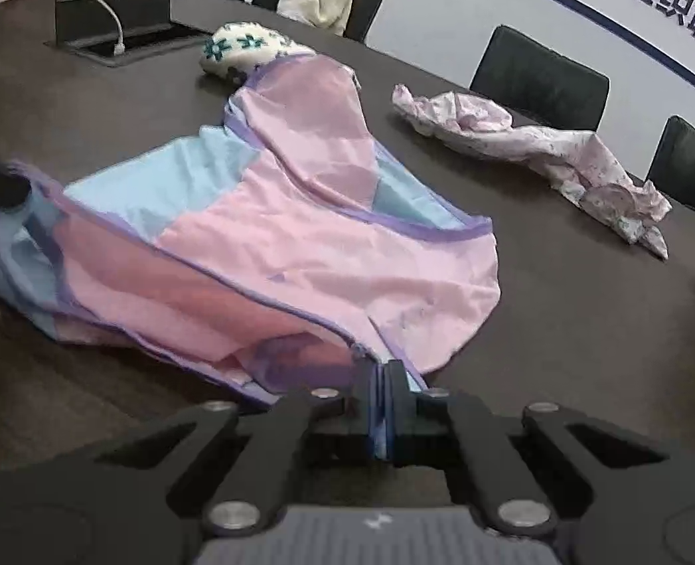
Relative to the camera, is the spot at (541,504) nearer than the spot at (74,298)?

yep

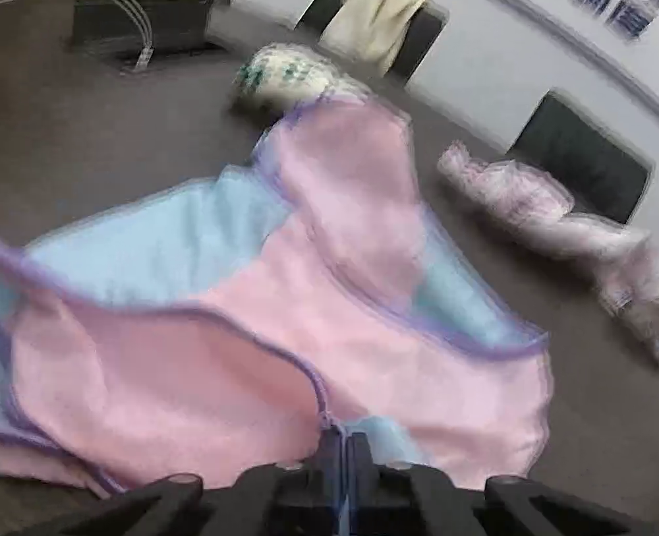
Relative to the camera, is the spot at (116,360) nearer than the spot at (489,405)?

yep

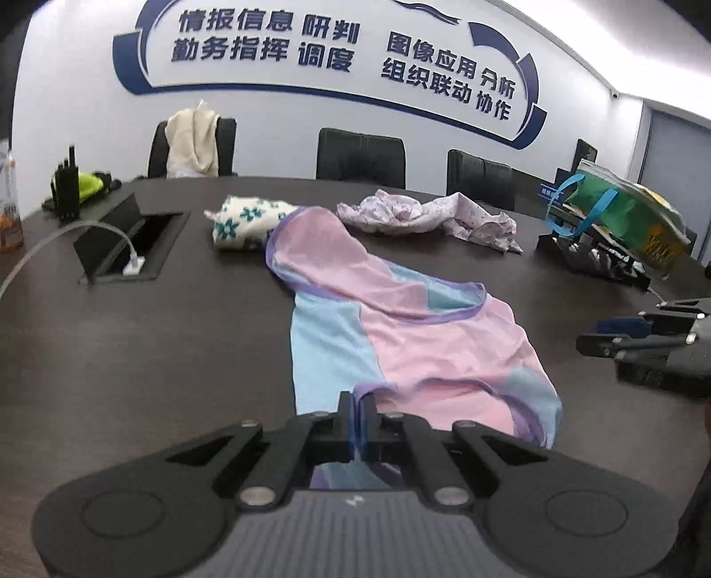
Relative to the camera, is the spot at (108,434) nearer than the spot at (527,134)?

yep

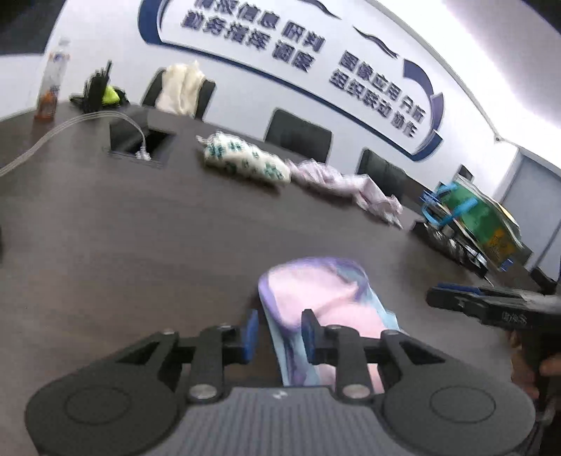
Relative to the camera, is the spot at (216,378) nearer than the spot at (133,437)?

nope

